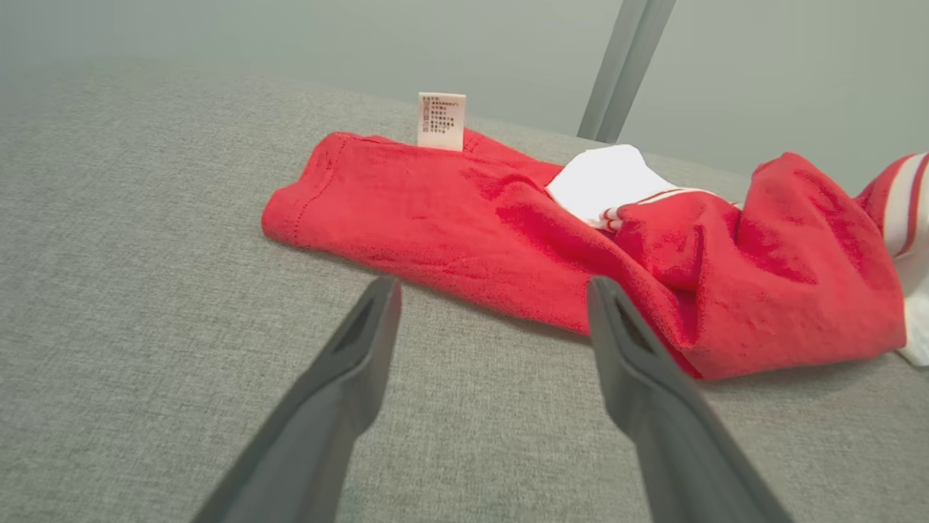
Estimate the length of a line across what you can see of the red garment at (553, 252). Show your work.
Real span ≈ 29.6 cm
Endpoints: (265, 232), (896, 276)
Span in the image = sqrt((896 - 265)^2 + (276 - 232)^2) = 633 px
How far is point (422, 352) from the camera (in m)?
0.189
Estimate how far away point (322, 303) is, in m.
0.198
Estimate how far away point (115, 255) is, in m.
0.197
